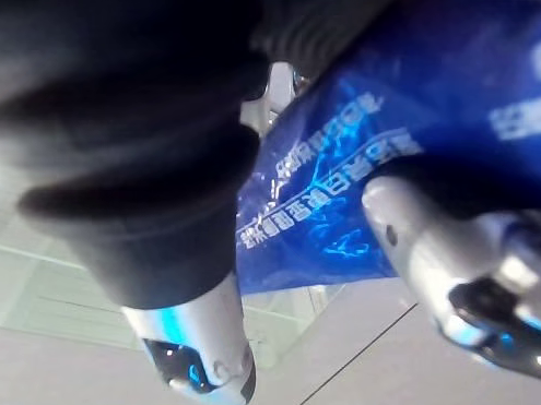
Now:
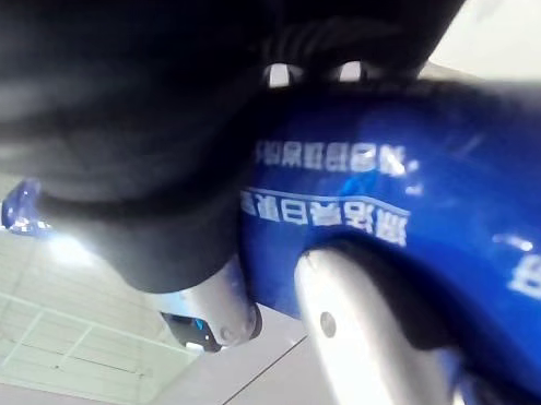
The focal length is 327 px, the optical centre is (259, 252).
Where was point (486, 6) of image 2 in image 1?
out of view
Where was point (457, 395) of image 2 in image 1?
on the gripper
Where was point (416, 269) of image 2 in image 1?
on the gripper
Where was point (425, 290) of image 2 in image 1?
on the gripper
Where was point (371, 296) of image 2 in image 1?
moved
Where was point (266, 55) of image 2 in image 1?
on the gripper
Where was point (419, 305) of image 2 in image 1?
on the gripper
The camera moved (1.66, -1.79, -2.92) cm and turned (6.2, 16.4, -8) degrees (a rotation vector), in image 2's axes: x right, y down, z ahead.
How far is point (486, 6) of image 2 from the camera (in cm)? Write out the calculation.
Same point in image 1: out of view, so can't triangulate
Depth by eye ≈ 25.9 cm
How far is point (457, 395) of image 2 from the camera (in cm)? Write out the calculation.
Same point in image 1: it moves with the camera, so can't triangulate
Depth by eye ≈ 5.6 cm
